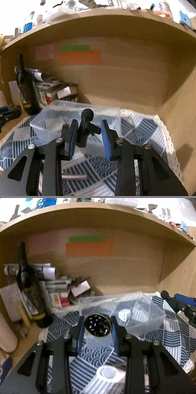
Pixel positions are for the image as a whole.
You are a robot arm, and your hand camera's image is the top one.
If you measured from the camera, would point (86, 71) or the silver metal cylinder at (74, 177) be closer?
silver metal cylinder at (74, 177)
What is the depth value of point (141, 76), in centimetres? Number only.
34.9
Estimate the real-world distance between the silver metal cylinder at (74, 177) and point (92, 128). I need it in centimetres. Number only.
14.8
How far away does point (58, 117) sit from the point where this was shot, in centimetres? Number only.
35.6
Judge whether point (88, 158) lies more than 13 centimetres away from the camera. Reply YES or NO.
YES
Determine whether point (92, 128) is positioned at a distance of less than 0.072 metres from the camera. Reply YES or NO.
NO
